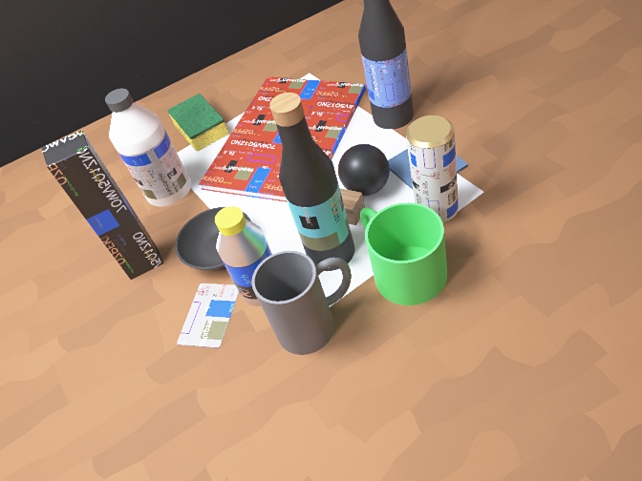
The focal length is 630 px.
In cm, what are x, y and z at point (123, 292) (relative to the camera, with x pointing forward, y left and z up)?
(80.1, 24.7, -6.5)

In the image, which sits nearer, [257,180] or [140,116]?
[140,116]

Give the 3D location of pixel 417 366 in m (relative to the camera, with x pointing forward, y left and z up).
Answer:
(0.653, -0.101, -0.132)

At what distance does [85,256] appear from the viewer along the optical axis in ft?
2.810

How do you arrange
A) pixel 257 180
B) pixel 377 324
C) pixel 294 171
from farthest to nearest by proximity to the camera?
pixel 257 180 → pixel 377 324 → pixel 294 171

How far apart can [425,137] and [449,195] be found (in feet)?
0.290

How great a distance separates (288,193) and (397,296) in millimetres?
165

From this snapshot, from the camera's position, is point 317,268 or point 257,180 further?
point 257,180

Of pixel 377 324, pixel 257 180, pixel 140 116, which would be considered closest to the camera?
pixel 377 324

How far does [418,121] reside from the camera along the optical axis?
2.272 ft

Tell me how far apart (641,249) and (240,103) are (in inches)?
24.58

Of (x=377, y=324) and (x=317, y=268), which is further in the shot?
(x=377, y=324)

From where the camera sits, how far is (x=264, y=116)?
0.953 meters

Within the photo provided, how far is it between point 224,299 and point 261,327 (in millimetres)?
67

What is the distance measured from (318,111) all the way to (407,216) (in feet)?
0.984

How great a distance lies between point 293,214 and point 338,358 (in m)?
0.164

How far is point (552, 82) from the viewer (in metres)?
0.892

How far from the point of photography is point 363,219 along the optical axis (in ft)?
2.411

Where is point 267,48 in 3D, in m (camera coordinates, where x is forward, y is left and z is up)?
(1.093, 0.091, 0.332)

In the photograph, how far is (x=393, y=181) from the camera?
2.720 feet

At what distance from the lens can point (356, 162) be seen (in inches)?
30.51

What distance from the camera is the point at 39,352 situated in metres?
0.768

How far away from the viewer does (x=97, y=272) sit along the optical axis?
0.833 meters
